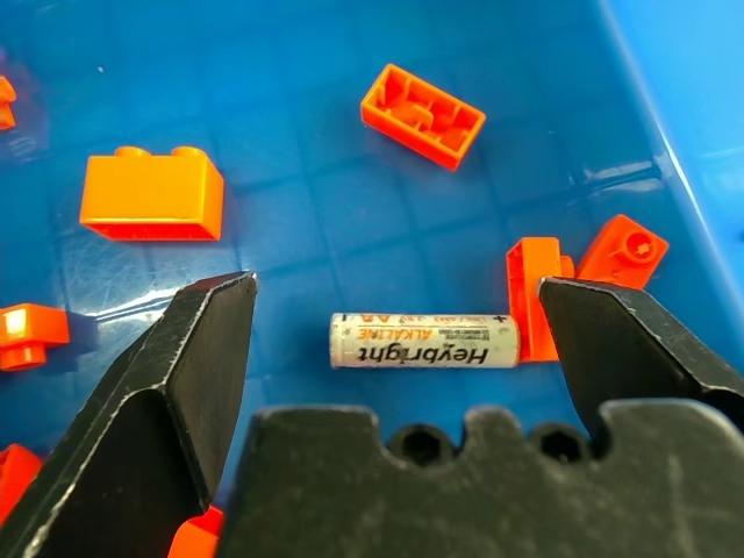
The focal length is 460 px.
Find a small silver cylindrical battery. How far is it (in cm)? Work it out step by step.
Position in the image: (365, 340)
Edge pixels: (330, 340), (517, 340)
Size in the image = 517 - 330 = 187 px
Actual size ≈ 4.7 cm
Depth = focal length * actual size / size in the image = 460 * 4.7 / 187 = 11.6 cm
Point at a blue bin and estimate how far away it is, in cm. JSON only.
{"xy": [616, 113], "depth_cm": 13.7}
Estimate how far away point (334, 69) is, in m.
0.145
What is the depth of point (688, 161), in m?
0.123
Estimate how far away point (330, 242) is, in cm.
13.2
